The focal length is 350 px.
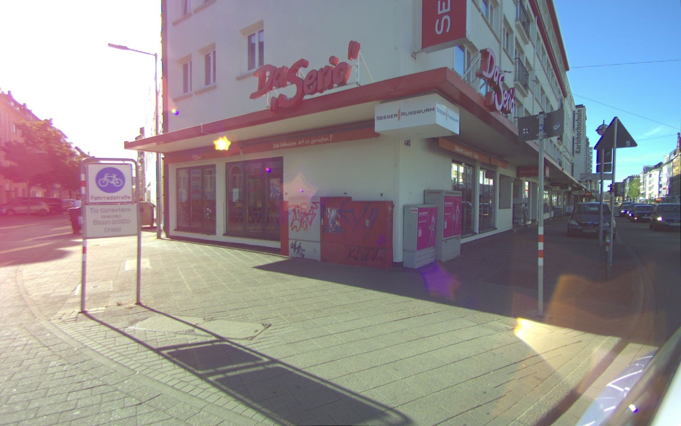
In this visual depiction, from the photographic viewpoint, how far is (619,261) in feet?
29.2

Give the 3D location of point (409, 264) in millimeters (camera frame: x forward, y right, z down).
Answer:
(7942, 1662, 1204)

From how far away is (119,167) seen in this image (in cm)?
535

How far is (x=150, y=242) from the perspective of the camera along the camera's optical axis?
40.9ft

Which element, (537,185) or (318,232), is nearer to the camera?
(318,232)

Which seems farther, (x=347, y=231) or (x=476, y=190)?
(x=476, y=190)

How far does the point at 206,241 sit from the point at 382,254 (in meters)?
7.27

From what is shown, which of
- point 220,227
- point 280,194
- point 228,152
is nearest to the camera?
point 280,194

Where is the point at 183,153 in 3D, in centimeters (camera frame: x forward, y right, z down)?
(1263, -545, -192)

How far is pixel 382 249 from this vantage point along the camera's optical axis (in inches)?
306

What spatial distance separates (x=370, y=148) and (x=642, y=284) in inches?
230

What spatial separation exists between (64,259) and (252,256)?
515 centimetres

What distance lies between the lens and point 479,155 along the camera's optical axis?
36.9 feet

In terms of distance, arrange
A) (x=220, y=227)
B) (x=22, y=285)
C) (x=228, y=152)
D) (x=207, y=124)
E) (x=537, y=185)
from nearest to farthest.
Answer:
(x=22, y=285)
(x=207, y=124)
(x=228, y=152)
(x=220, y=227)
(x=537, y=185)

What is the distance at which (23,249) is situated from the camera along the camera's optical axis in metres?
11.8

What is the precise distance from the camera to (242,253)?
32.3 feet

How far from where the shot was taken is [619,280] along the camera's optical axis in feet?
21.9

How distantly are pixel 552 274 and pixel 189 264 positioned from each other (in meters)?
7.92

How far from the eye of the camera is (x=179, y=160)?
532 inches

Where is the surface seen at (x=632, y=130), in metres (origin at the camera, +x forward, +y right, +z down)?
(8.32, 7.00, -1.78)

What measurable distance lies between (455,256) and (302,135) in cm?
502

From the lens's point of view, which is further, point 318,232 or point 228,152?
point 228,152

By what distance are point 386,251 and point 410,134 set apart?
260 cm
